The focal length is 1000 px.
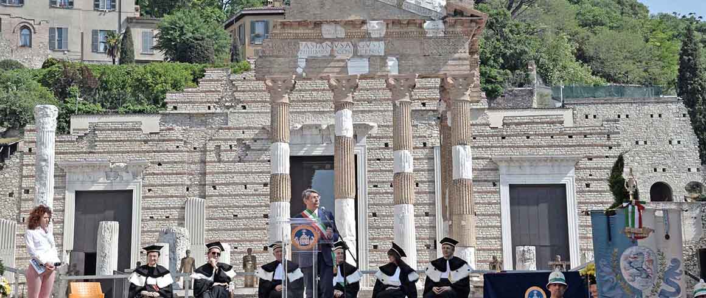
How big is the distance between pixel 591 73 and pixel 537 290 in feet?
168

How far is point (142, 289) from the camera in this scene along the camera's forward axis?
19469 millimetres

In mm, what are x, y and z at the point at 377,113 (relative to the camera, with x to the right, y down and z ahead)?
(936, -1351, 38031)

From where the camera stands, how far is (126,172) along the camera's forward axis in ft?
122

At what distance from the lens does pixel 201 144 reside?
38156 mm

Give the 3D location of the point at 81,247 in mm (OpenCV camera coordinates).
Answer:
(-9877, 3581, 36500)

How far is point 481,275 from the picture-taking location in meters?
28.8

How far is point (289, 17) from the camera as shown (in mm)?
30734

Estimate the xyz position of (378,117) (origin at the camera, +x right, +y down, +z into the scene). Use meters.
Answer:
(0.96, -1.21, 37.97)

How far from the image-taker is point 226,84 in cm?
3931

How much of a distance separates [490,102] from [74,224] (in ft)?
71.1

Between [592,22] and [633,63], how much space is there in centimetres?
959

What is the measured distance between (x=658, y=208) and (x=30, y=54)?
57857 millimetres

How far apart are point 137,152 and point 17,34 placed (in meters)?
33.8

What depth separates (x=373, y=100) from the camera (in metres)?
38.2

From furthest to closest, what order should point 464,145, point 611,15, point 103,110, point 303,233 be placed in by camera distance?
point 611,15 > point 103,110 > point 464,145 > point 303,233

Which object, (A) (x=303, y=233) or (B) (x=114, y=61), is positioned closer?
(A) (x=303, y=233)

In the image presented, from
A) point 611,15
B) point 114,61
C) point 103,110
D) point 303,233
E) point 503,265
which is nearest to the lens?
point 303,233

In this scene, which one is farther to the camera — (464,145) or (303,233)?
(464,145)

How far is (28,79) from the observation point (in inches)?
2189

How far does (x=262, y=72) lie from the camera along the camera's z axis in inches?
1200

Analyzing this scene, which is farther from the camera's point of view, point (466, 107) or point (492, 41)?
point (492, 41)

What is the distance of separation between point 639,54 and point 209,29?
30.6 meters
